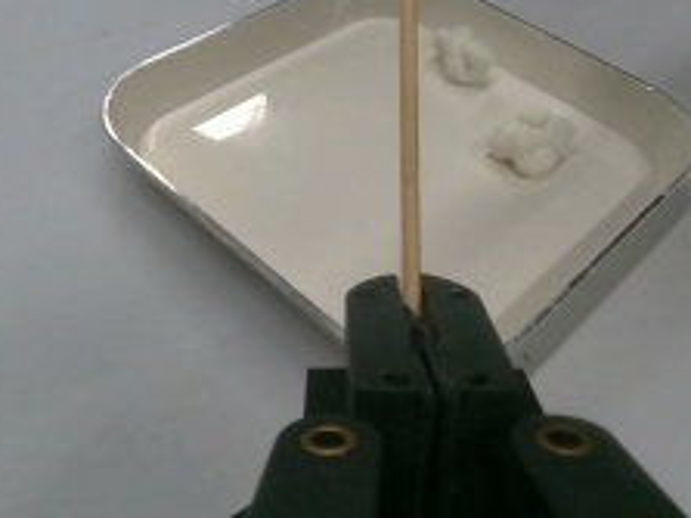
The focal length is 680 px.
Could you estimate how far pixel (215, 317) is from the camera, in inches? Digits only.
7.1

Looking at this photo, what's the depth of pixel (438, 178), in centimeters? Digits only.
21.9

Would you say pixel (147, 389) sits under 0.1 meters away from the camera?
No

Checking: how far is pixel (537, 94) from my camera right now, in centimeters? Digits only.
25.3

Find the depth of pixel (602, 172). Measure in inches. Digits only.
8.9

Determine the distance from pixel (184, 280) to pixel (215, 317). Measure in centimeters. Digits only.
1.6

